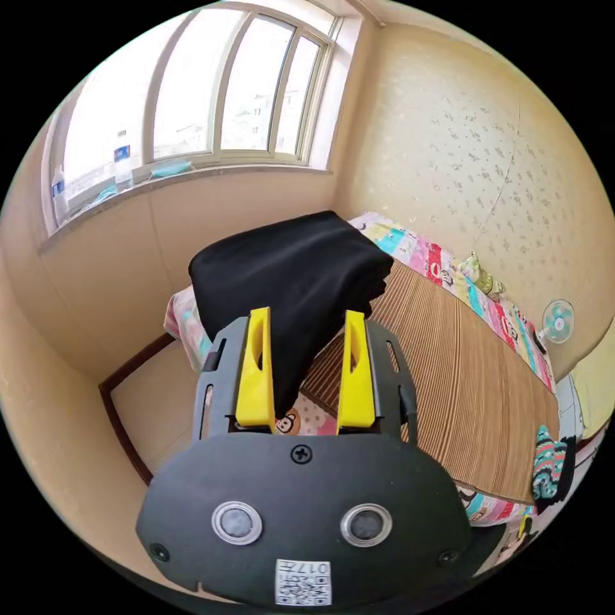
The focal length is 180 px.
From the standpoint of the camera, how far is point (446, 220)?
53.37 inches

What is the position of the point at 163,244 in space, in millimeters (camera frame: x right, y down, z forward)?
(-785, -361, 712)

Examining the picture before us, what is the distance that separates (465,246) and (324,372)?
194.6 cm

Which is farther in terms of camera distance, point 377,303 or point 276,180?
point 276,180

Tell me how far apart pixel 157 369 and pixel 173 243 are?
35.51 inches

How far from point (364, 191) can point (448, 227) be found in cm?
99.1

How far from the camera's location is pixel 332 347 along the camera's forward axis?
518 millimetres

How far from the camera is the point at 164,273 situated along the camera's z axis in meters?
0.82

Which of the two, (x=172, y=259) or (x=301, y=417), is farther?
(x=172, y=259)

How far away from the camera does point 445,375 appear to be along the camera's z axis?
52.8 centimetres

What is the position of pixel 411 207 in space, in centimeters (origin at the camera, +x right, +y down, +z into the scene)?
(103.8, -109.5, 151.7)

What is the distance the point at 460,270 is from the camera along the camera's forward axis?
127.4cm

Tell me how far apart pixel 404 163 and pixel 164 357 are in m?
2.76

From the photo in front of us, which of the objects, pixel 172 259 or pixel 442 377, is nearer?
pixel 442 377

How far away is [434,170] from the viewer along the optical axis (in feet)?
3.77

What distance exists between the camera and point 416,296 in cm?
82.0

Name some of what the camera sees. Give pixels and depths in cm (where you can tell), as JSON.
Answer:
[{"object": "woven bed mat", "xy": [462, 385], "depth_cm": 50.6}, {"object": "window", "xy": [191, 89]}, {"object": "black pants", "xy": [291, 275]}]

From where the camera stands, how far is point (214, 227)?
0.94 m
